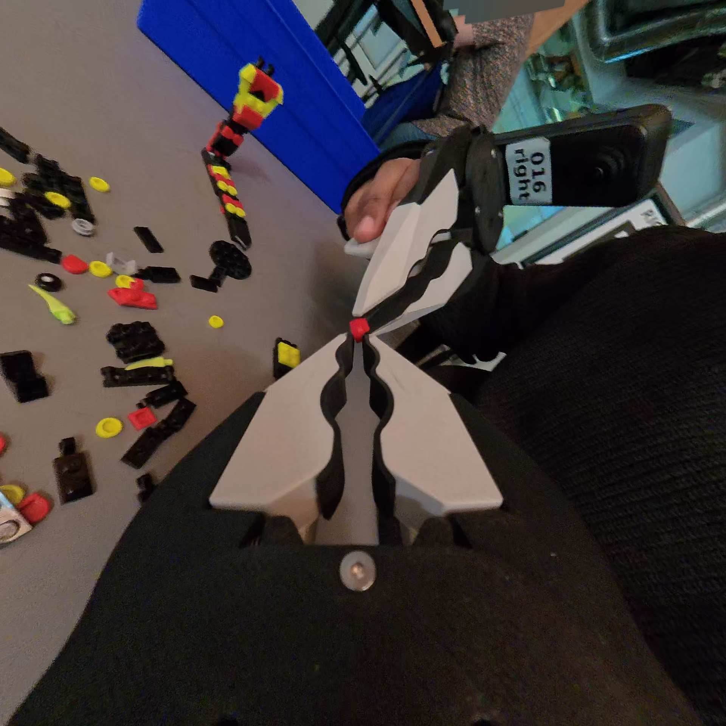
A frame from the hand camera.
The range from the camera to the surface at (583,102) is 3.74 meters.
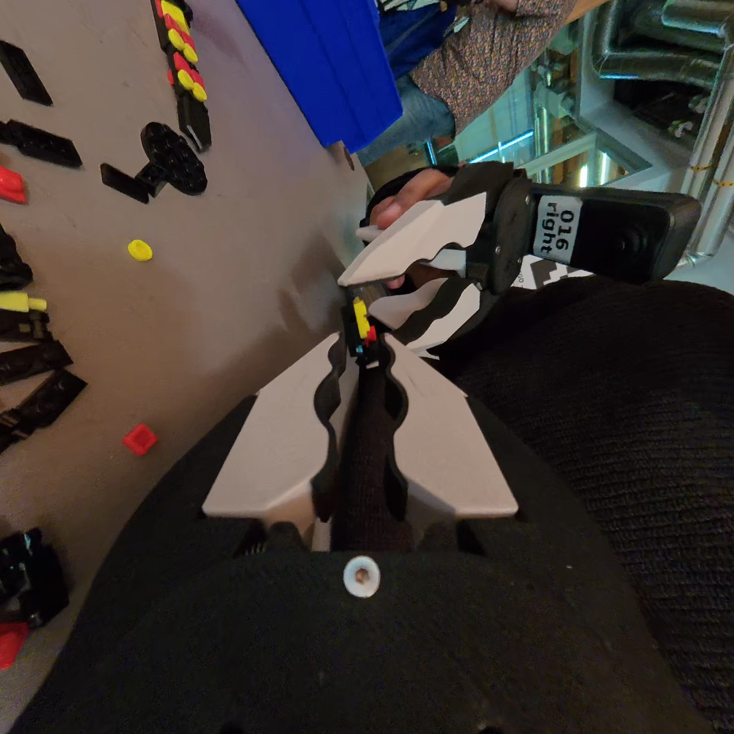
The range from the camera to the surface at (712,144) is 2.00 meters.
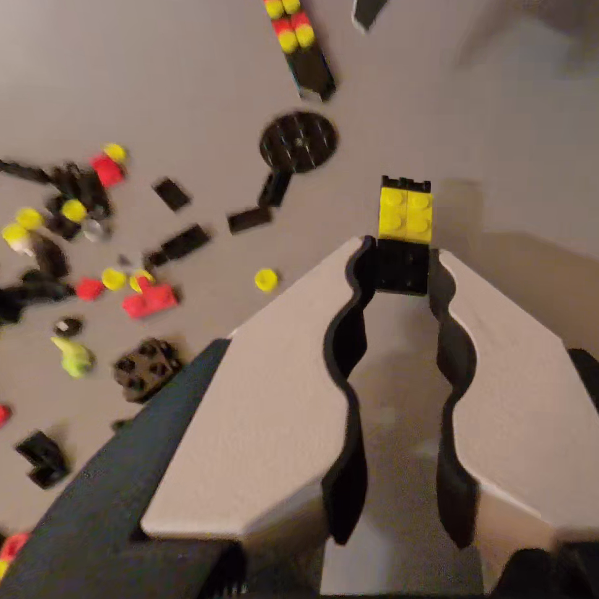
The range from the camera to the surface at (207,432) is 0.08 meters.
